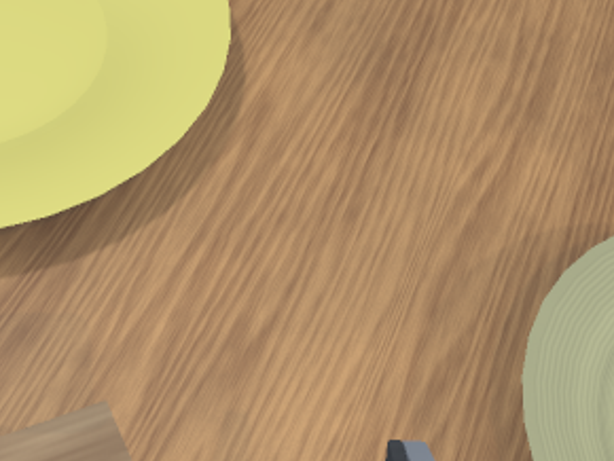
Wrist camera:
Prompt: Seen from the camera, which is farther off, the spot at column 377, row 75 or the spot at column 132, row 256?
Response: Depth comparison of the spot at column 377, row 75 and the spot at column 132, row 256: the farther is the spot at column 377, row 75.

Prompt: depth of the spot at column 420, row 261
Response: The spot at column 420, row 261 sits 285 millimeters from the camera.

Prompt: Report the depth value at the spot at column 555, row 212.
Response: The picture puts the spot at column 555, row 212 at a depth of 306 millimeters.

